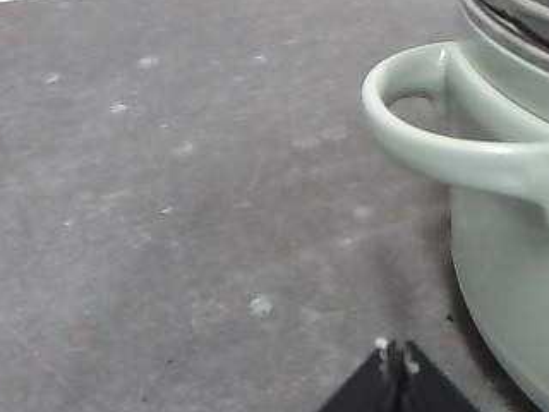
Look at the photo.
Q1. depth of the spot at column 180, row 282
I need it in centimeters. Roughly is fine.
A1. 36 cm.

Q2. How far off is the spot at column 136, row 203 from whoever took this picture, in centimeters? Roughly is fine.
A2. 42 cm.

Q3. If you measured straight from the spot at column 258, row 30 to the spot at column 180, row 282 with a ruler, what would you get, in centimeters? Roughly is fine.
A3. 30 cm.

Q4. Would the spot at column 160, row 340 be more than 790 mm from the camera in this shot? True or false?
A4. False.

